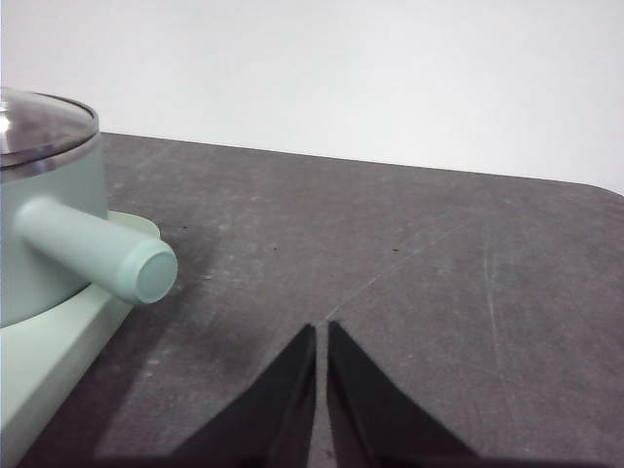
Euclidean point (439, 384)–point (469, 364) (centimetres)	4
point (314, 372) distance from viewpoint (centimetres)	11
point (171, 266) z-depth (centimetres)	21
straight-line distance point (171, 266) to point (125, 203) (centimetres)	34
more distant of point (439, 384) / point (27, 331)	point (439, 384)
